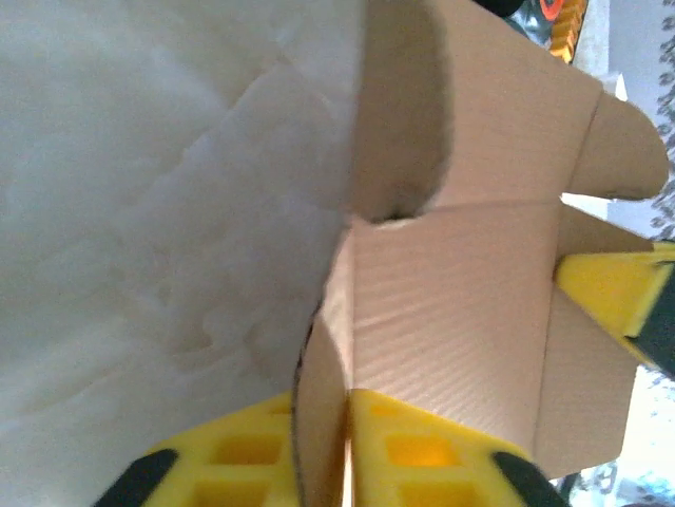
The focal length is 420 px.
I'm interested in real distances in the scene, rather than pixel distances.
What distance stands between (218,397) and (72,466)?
4.3 centimetres

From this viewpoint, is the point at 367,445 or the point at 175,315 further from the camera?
the point at 175,315

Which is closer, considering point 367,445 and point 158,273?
point 367,445

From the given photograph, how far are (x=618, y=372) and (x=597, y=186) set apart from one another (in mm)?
87

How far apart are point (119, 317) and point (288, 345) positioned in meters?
0.06

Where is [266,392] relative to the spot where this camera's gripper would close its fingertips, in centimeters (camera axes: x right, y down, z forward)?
(-2.4, 1.5, 5.7)

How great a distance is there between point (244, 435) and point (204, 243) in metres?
0.07

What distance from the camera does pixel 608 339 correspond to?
19.0 cm

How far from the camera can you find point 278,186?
0.14m

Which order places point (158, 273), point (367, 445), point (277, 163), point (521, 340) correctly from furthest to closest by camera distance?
point (521, 340)
point (277, 163)
point (158, 273)
point (367, 445)

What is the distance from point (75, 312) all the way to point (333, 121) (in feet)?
0.36

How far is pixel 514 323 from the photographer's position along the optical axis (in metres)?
0.17

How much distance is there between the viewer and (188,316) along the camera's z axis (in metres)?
0.13

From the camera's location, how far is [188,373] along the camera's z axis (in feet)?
0.42

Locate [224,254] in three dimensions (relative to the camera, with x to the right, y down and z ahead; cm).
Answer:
(-3.4, -0.1, 13.2)

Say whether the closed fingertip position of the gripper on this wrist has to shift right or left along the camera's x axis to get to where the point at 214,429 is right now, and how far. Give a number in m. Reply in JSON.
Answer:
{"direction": "left", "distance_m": 0.021}

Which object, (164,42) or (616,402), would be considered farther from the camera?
(616,402)

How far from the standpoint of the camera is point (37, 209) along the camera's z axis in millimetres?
96

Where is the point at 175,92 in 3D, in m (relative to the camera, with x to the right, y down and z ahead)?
(-0.044, -0.046, 0.116)

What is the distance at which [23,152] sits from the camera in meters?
0.09

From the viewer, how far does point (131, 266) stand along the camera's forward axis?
0.368 feet

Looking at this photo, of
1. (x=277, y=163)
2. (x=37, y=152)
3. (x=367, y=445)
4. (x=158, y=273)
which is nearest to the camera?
(x=367, y=445)

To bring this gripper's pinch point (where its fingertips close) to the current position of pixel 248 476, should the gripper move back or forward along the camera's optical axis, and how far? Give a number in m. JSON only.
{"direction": "back", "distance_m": 0.035}

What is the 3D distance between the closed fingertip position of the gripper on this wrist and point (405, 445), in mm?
26

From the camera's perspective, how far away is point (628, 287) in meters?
0.17

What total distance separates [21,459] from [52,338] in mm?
29

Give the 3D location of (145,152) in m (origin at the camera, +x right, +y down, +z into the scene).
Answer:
(-0.050, -0.028, 0.112)
